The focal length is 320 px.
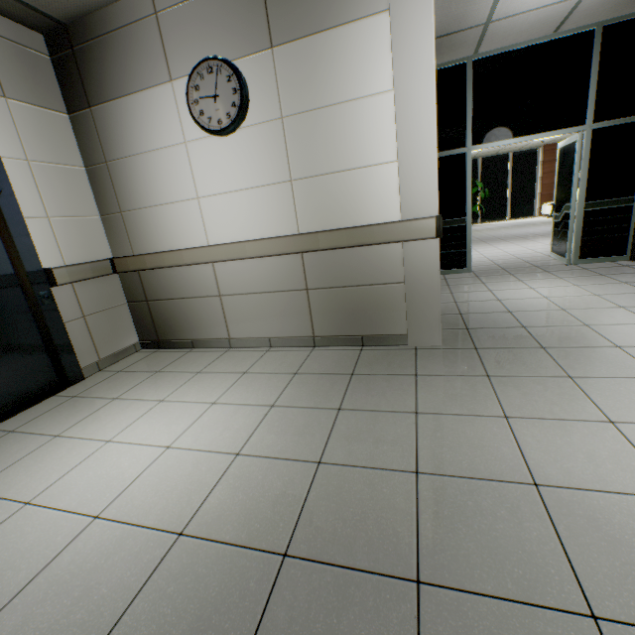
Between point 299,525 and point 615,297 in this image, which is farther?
point 615,297

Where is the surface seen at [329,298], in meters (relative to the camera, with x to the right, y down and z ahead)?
(0.12, -0.19, 3.10)

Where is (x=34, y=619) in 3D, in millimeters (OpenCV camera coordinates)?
(-1024, 1092, 1147)

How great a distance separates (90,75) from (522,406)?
4.62m

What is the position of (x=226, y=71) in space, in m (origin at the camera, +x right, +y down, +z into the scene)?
(-0.76, -2.05, 2.65)

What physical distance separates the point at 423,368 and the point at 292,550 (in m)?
1.68

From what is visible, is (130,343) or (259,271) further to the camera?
(130,343)

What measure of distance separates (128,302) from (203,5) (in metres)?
2.99

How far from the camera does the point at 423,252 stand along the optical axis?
2.71m

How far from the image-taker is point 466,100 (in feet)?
16.2

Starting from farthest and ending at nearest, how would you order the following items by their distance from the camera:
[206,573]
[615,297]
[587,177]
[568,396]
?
[587,177], [615,297], [568,396], [206,573]

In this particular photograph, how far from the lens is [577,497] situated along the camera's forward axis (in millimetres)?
1318

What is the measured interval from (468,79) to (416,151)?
367 cm

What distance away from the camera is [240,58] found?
2.65 m

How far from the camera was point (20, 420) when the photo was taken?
8.60 ft

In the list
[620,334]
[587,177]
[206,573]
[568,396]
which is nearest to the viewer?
[206,573]

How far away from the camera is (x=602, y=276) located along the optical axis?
4.37 metres

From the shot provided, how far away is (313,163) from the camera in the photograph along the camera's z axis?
2754 mm

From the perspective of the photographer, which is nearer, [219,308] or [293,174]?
[293,174]

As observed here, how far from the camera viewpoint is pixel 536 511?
1.29 m

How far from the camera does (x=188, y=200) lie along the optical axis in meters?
3.19

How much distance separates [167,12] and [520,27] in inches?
171

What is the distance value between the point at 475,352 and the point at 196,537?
2.37 metres
